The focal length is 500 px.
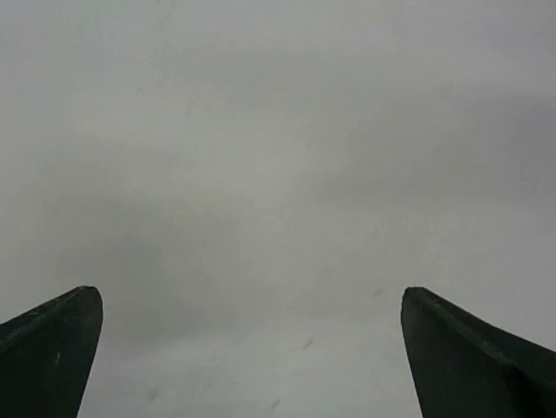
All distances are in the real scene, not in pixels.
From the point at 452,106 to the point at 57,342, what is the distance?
301mm

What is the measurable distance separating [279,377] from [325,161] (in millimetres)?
135

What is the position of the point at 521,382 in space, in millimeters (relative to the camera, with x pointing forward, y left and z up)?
(79, -39, -28)

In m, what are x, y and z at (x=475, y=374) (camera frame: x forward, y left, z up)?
(0.097, -0.039, -0.033)

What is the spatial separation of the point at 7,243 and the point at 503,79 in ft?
1.115

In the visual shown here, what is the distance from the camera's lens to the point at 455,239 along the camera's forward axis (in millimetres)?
318

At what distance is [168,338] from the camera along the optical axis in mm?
278

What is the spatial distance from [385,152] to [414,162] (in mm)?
20

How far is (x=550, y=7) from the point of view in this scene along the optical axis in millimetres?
375

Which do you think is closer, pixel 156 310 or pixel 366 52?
pixel 156 310

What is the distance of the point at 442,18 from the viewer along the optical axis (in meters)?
0.360

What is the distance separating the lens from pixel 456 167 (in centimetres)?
33.2

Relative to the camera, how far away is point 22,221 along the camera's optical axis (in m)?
0.288

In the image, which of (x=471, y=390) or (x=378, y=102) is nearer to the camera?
(x=471, y=390)

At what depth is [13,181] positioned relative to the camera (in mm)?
295

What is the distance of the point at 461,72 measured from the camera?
1.151 ft

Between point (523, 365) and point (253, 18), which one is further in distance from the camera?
point (253, 18)

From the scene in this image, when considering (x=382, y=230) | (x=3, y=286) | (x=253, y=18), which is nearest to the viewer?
(x=3, y=286)

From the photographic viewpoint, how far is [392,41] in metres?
0.350

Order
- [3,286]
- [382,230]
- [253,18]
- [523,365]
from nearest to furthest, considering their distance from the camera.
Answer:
[523,365]
[3,286]
[382,230]
[253,18]

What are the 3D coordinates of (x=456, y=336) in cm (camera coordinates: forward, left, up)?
(10.7, -3.9, -2.8)

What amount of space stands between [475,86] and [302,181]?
14.3 cm

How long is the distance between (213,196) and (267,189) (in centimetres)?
3.3
